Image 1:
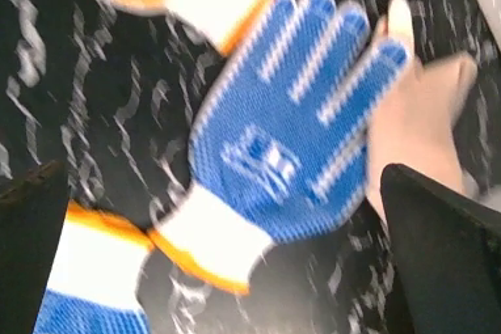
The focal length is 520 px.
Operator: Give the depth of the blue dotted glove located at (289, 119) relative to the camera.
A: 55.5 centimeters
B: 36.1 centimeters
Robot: B
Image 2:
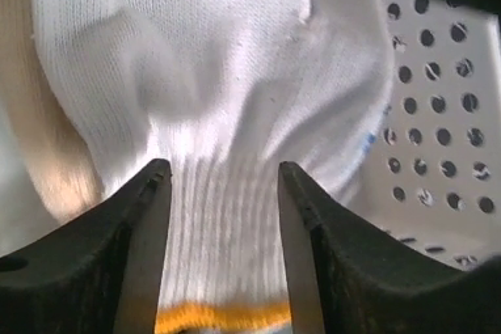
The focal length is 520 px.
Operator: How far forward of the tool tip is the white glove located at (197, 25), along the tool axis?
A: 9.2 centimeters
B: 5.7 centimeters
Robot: B
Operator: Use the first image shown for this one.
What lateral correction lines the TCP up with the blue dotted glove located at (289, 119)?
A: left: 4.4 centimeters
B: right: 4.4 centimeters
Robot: B
